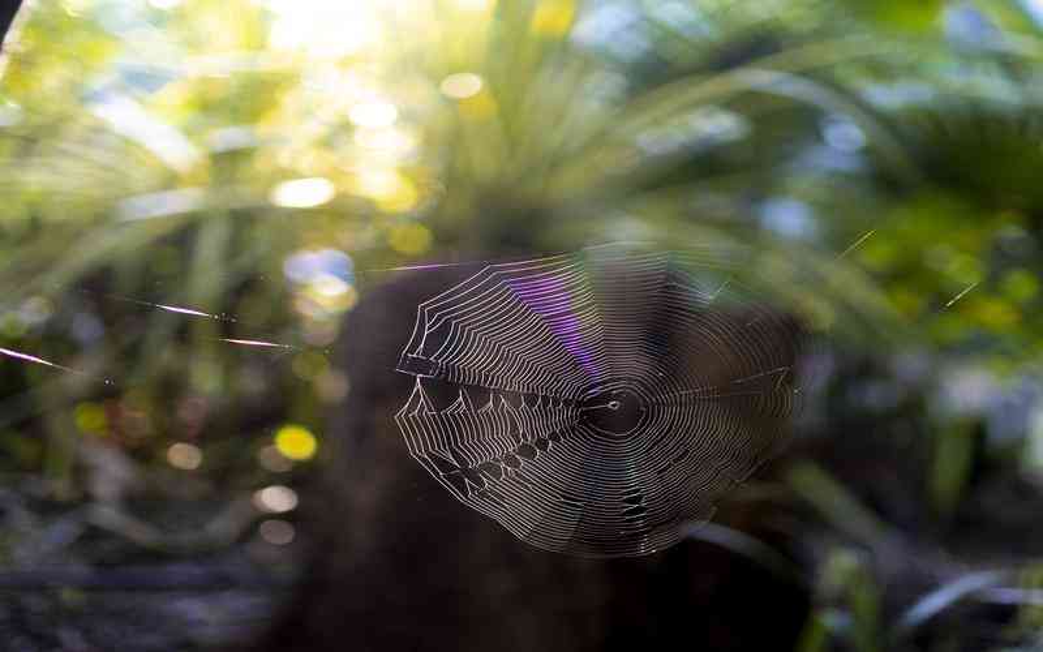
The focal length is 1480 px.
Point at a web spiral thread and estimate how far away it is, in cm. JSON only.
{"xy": [600, 397], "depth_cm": 87.0}
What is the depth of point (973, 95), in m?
1.061
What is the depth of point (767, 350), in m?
0.939
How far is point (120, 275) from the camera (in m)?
1.035
